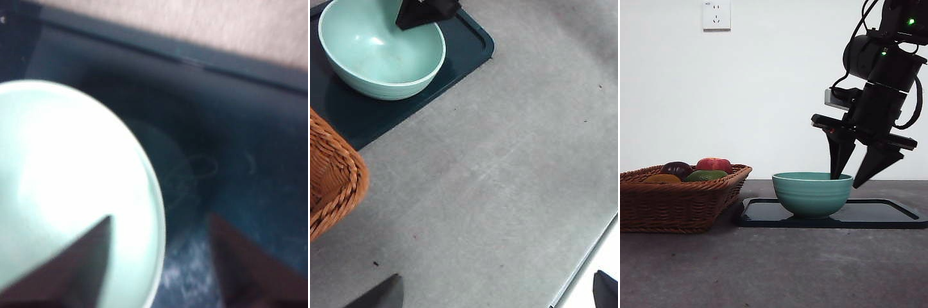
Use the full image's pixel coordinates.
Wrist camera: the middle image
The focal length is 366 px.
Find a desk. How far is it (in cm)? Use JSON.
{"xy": [502, 178], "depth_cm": 41.8}
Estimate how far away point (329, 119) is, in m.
0.375
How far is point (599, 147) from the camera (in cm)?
48.6
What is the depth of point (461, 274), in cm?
36.0
